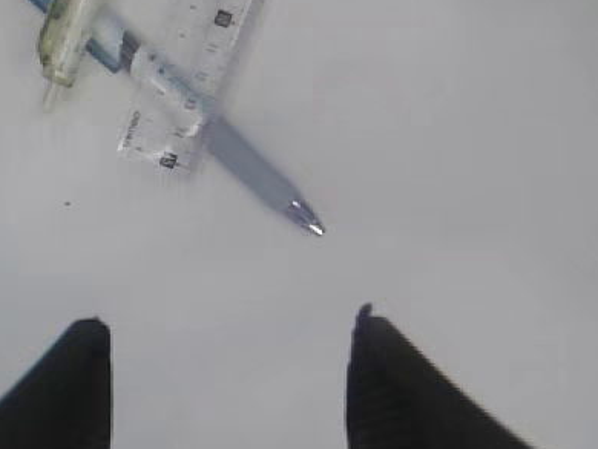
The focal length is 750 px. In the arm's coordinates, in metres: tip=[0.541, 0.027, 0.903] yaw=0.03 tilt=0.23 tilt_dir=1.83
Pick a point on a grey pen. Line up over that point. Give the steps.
Grey pen: at (117, 49)
Where the gripper would land: (247, 206)
Offset right in the picture ≈ -0.044 m
Offset up in the picture ≈ 0.054 m
Picture right, in the arm's axes = (cos(yaw), sin(yaw)) = (cos(0.03), sin(0.03)) = (1.000, 0.030)
Picture up, in the arm's axes = (-sin(yaw), cos(yaw)) = (-0.030, 1.000)
Move = offset right * picture right + offset up * picture up = -0.044 * (1.000, 0.030) + 0.054 * (-0.030, 1.000) = (-0.046, 0.053) m
Target = tip + move = (0.541, 0.027) + (-0.046, 0.053) = (0.495, 0.080) m
Distance to move = sqrt((-0.046)^2 + 0.053^2) = 0.070 m
Already lined up (within 0.02 m)? 0.070 >= 0.02, so no
